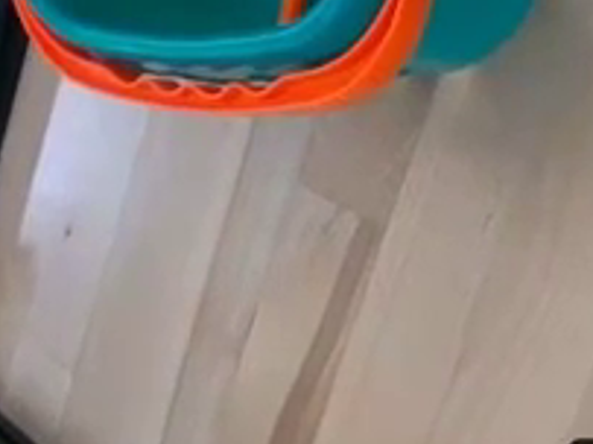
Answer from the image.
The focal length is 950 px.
Along the viewing direction, how far away is pixel (495, 363)? [centimeters]
~30.2 cm
Judging from the image, how far is pixel (273, 156) from pixel (208, 389)? [centimeters]
~9.7 cm
Which is nearer in depth, pixel (68, 422) or pixel (208, 389)?
Pixel (208, 389)
For this image, is pixel (471, 290) less than 20 cm away from the camera?
No
Hey, which is nearer the camera, pixel (498, 33) or pixel (273, 156)?
Pixel (498, 33)
How far is pixel (255, 54) from me, looking through this camera? [centimeters]
~25.5 cm
what's the real distance pixel (498, 33) to pixel (255, 54)
[centimeters]
~8.0 cm
